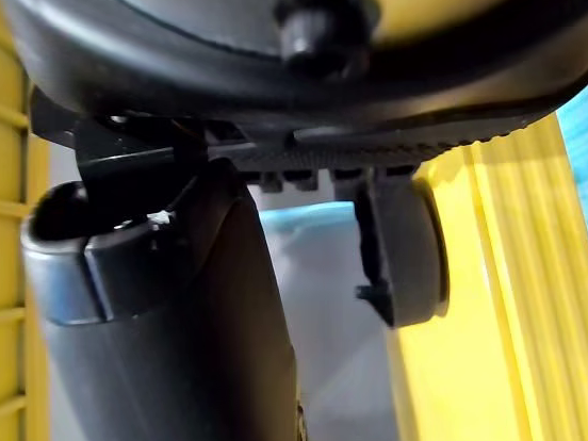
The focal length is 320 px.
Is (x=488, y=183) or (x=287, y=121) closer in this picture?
(x=287, y=121)

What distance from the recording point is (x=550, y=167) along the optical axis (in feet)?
0.425

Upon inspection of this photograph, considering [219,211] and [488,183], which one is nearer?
[219,211]

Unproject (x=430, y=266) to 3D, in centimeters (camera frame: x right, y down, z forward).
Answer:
(7.9, 2.7, 18.7)

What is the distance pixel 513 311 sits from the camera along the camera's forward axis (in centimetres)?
13.2

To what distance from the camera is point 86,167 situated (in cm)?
6.3

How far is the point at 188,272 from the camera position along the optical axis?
53 mm

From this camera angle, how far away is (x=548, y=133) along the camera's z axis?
12.9cm

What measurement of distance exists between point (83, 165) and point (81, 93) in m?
0.014

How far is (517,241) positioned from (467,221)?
0.021m

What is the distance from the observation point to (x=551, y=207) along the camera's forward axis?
130mm

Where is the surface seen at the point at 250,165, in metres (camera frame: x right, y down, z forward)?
(-0.012, -0.015, 0.087)

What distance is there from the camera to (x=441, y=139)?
7.0cm

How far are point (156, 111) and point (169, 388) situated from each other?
0.049 m

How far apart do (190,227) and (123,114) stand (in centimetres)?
2.9

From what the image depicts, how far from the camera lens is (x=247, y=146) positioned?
0.247 ft

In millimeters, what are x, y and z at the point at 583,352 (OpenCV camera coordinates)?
(116, 53, 129)

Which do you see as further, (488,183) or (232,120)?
(488,183)

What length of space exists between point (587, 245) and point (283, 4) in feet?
0.492

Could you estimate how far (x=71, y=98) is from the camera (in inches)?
2.41

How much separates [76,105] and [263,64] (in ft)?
0.132
